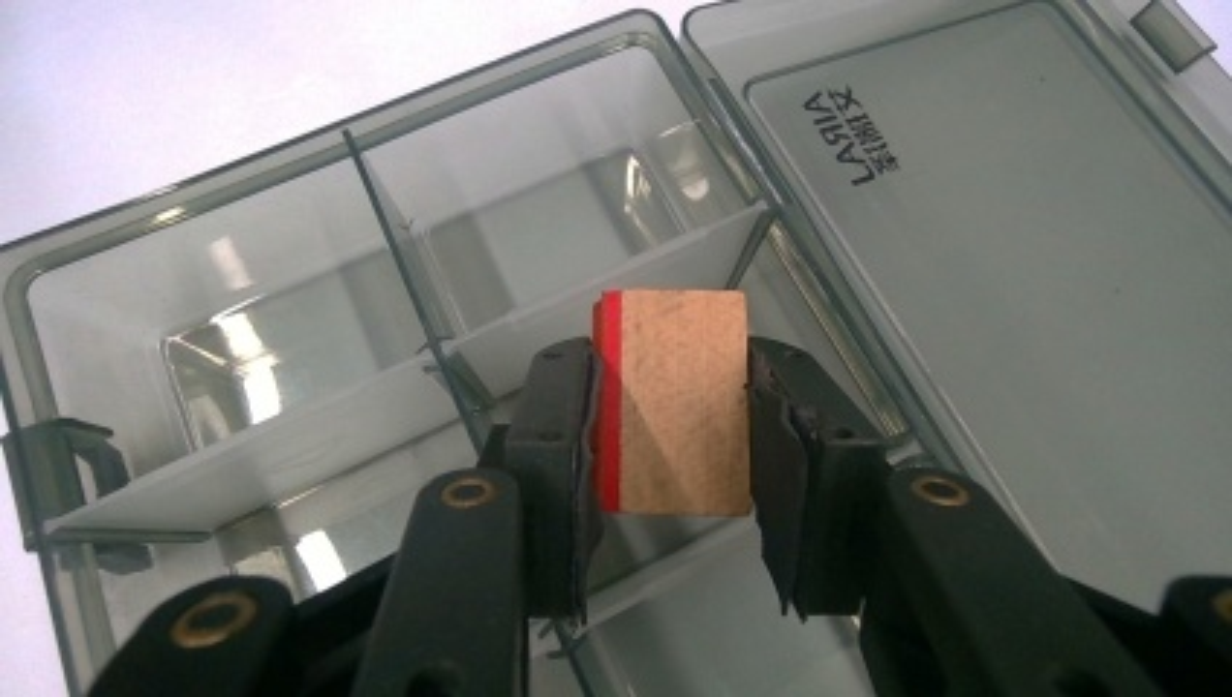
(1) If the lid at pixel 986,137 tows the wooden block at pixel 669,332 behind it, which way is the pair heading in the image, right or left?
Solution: right
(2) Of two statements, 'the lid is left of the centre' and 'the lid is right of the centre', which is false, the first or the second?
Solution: the first
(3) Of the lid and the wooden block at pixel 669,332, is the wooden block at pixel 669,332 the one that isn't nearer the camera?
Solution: no
